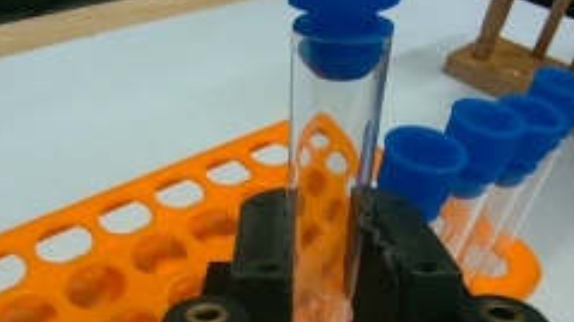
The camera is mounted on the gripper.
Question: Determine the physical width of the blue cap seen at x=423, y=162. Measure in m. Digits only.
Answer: 0.012

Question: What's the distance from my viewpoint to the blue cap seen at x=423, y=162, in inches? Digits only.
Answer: 3.6

